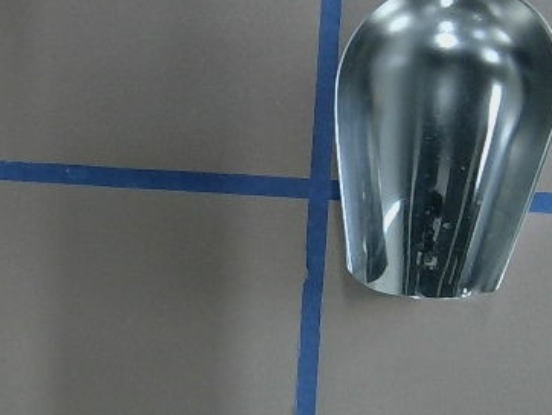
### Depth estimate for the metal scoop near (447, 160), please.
Its depth is about 31.8 centimeters.

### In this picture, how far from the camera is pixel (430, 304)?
That's 34.8 centimeters.

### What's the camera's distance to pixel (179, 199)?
Looks like 35.1 centimeters.

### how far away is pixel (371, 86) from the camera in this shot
Around 31.2 centimeters.

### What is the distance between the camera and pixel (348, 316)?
It's roughly 35.0 centimeters from the lens.

